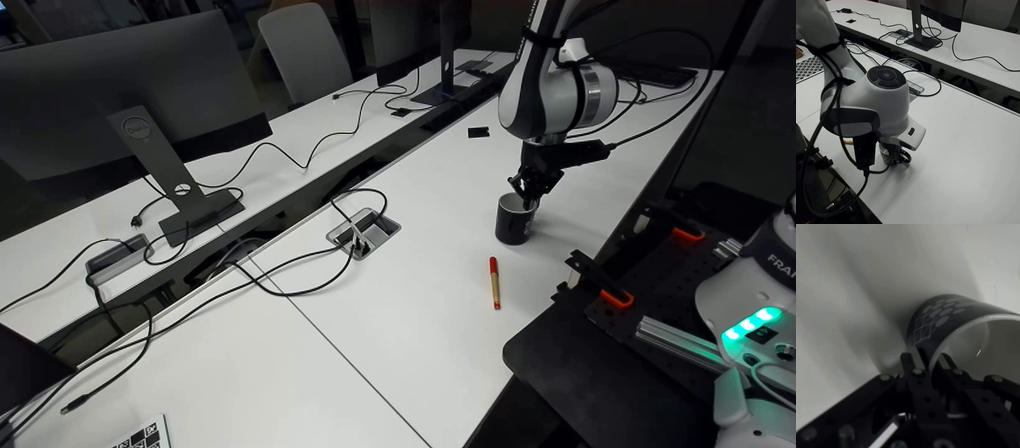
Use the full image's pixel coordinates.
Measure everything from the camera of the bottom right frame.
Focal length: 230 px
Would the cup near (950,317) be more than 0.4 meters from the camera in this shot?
No

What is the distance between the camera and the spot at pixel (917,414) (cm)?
That's 9 centimeters.

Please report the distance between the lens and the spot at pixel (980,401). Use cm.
Roughly 10 centimeters.

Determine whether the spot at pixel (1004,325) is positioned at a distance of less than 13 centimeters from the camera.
No

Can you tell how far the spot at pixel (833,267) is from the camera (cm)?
21 centimeters from the camera.

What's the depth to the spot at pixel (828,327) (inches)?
About 9 inches.

